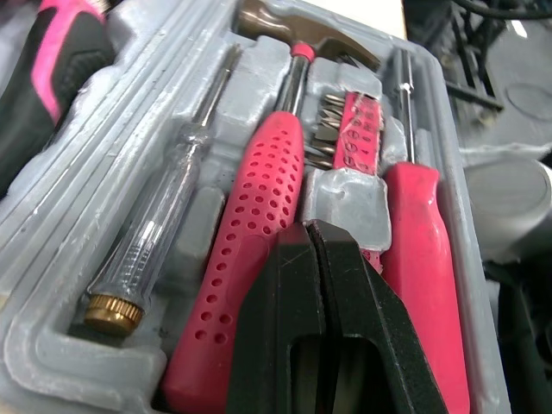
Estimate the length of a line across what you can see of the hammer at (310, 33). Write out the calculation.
Physical span ≈ 6.5 cm
Edge pixels: (238, 14), (365, 48)
Span in the image = √((365 − 238)² + (48 − 14)²) = 131 px
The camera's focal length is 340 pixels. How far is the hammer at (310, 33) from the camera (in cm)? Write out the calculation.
Depth = focal length × physical span / span in the image = 340 × 6.5 / 131 = 16.9 cm
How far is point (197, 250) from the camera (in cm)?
9.5
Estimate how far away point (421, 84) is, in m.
0.175
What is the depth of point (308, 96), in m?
0.143
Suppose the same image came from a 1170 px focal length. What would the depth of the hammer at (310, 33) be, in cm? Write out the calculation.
Depth = focal length × physical span / span in the image = 1170 × 6.5 / 131 = 58.1 cm
